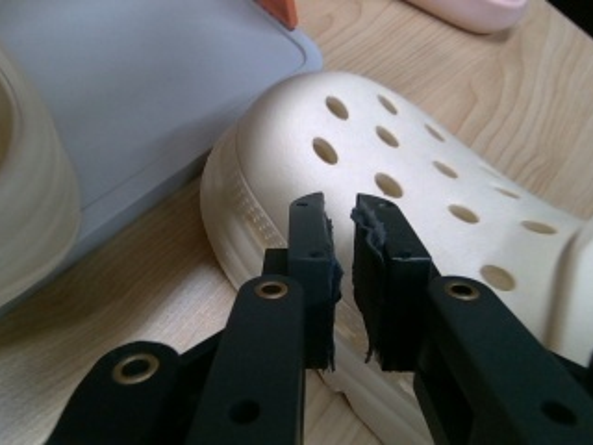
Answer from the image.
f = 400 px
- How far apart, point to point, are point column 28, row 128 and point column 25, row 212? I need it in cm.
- 2.1 cm
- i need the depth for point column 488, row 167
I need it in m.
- 0.144 m
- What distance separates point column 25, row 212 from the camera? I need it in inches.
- 3.9 in
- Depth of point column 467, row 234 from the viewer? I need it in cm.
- 9.9 cm
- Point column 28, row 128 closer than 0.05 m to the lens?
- No
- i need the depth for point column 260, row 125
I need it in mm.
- 111 mm
